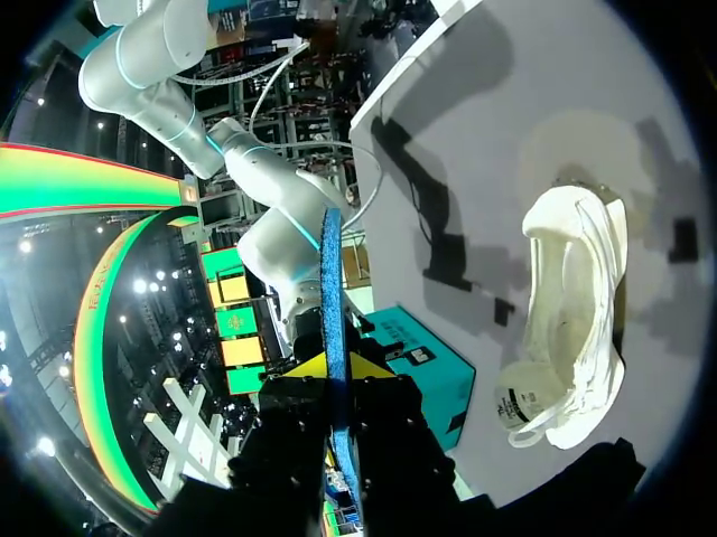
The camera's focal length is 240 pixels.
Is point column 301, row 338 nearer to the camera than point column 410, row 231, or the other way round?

point column 301, row 338

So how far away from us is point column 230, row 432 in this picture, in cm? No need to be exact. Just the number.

538

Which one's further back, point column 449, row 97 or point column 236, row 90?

point column 236, row 90

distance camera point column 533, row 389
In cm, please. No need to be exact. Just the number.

13

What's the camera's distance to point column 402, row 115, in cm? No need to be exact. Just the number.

45

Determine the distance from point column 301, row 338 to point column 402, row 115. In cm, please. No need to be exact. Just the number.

50

